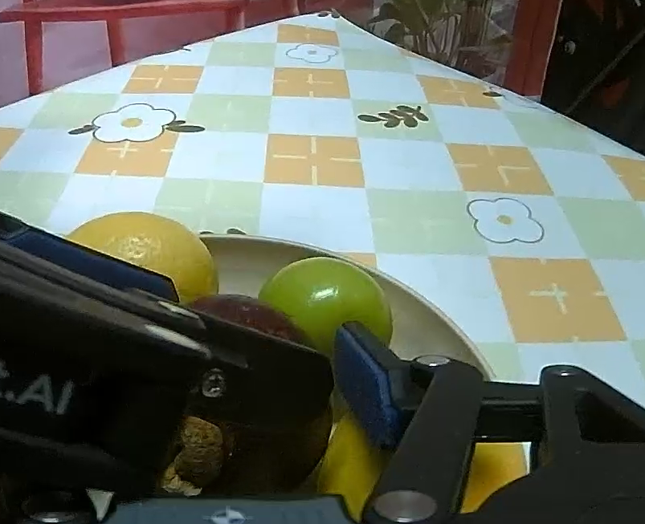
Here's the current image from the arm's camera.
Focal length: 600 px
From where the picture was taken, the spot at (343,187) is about 32.0 centimetres away.
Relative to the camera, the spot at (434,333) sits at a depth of 20.8 centimetres.
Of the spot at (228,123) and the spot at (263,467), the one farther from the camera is the spot at (228,123).
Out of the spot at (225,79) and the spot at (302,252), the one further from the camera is the spot at (225,79).
